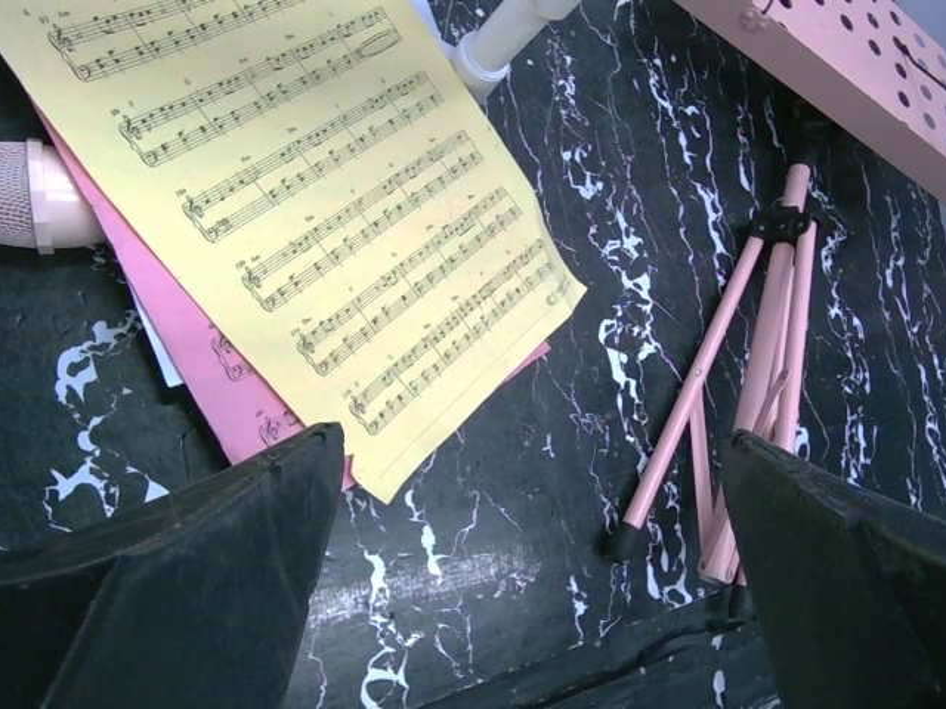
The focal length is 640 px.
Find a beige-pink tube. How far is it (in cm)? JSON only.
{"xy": [0, 194], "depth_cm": 26.1}
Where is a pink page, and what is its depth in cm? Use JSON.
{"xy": [220, 384], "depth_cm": 30.0}
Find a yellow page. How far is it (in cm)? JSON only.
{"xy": [309, 207], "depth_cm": 33.5}
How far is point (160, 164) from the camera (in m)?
0.293
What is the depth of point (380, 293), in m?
0.354
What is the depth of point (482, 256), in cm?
39.5
